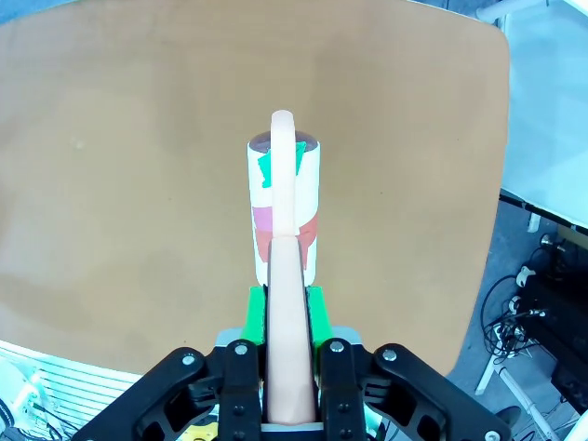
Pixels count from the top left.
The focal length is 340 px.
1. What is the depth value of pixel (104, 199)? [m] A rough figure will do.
0.42 m.
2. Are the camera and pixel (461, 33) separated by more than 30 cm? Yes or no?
Yes.
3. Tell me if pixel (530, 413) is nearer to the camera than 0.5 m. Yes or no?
No.
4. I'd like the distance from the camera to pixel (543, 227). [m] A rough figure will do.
1.35 m.
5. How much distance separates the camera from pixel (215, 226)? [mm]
441 mm.
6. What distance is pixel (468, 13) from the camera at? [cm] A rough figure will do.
107 cm.
